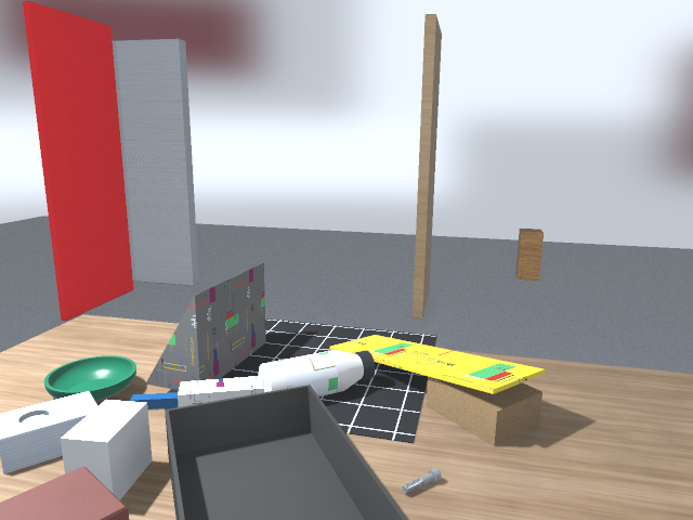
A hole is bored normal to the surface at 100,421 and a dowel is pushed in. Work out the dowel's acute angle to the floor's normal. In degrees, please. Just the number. 0
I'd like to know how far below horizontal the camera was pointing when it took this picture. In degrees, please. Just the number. 13
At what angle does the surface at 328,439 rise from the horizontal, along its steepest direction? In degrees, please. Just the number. 90
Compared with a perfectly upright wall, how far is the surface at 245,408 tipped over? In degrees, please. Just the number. 0
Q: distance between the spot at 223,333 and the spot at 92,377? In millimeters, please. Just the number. 146
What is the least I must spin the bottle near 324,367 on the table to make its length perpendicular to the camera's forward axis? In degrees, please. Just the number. 27
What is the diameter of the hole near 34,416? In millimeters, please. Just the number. 22
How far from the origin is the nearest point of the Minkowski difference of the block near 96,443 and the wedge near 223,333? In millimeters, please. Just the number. 113
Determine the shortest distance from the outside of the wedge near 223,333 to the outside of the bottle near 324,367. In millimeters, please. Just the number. 59
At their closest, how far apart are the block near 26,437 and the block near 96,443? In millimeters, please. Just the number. 27
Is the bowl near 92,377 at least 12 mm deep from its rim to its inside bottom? yes
